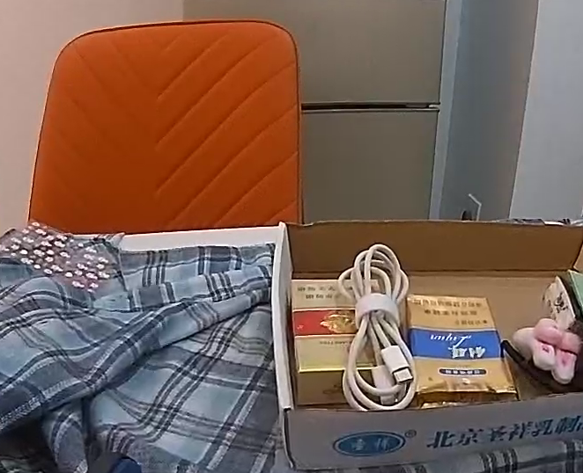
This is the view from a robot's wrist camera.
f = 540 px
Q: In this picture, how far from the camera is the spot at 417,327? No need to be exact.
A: The spot at 417,327 sits about 29 centimeters away.
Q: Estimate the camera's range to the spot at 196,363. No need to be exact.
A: Somewhere near 30 centimeters.
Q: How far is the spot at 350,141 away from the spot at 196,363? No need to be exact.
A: Roughly 84 centimeters in a straight line.
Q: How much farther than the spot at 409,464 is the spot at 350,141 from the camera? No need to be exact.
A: The gap is 86 centimeters.
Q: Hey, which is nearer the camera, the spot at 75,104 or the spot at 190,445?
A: The spot at 190,445 is nearer the lens.
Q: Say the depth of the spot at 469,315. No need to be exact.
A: 30 centimeters.
